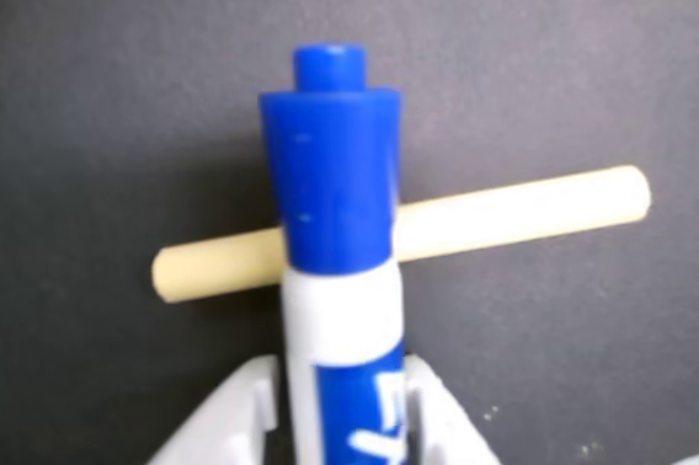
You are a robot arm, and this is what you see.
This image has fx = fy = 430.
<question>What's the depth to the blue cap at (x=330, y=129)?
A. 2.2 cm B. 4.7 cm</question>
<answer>B. 4.7 cm</answer>
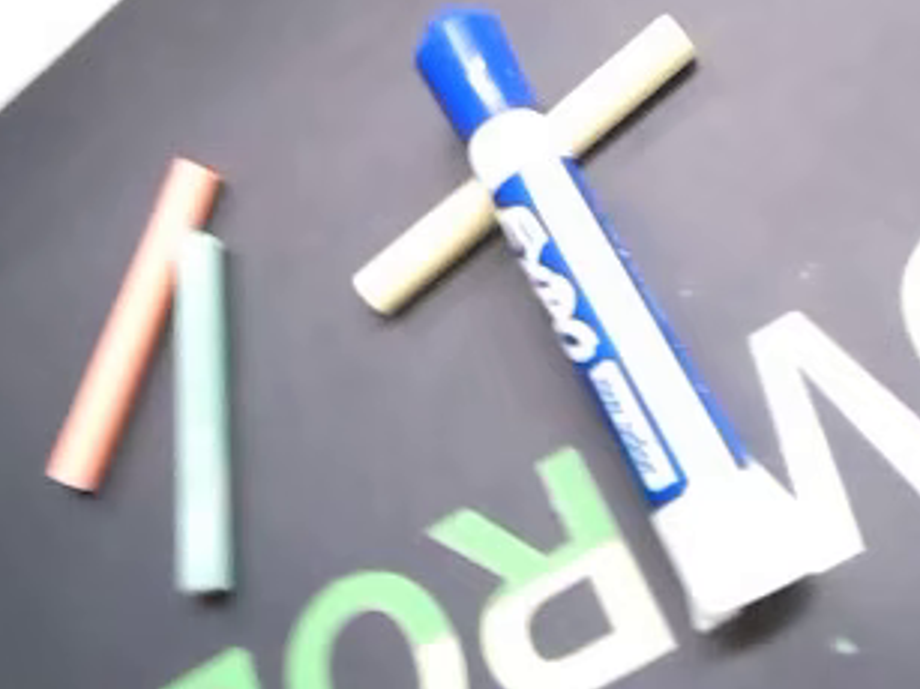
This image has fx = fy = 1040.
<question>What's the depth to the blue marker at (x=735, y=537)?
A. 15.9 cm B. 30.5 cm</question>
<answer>A. 15.9 cm</answer>
